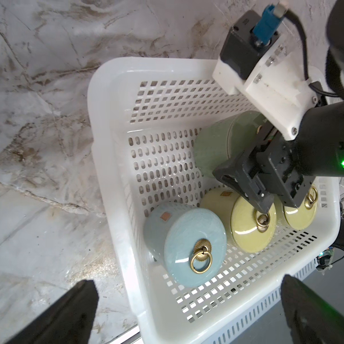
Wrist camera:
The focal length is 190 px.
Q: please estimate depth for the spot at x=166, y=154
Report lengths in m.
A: around 0.286 m
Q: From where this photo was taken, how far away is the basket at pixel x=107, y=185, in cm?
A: around 16.0 cm
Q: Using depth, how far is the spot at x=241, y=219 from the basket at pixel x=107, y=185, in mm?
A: around 160 mm
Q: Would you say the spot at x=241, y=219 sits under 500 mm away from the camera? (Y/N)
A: Y
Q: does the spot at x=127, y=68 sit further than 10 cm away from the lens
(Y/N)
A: Y
